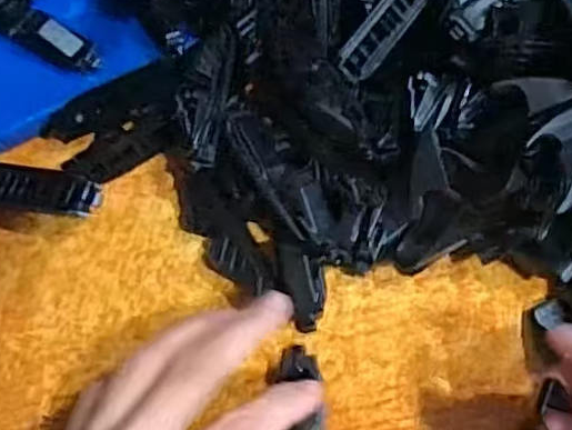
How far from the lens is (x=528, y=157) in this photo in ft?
0.916

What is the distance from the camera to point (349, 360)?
32.0 centimetres

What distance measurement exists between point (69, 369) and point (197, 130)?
4.56 inches

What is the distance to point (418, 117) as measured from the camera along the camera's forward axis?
0.320 m

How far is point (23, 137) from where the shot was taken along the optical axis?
0.386 m

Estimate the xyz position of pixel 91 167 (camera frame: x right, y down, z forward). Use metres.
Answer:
(-0.092, -0.024, 0.370)

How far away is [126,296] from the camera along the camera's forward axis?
1.141 feet

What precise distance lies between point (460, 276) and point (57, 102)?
0.713 feet

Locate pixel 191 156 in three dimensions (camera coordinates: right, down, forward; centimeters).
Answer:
(-4.2, -2.7, 34.1)

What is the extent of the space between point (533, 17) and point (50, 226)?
0.800ft

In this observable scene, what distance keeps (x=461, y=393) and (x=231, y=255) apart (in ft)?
0.383

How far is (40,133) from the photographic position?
38.5cm

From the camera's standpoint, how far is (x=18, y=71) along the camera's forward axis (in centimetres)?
39.1

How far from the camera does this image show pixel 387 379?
0.314 meters

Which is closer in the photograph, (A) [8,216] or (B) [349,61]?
(B) [349,61]

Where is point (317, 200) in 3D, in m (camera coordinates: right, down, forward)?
(0.014, -0.006, 0.318)

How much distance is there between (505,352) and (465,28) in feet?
0.466

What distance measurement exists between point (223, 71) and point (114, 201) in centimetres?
8.2

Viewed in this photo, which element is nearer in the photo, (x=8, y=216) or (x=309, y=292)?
(x=309, y=292)

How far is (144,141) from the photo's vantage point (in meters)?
0.377

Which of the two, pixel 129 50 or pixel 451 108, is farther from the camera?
pixel 129 50
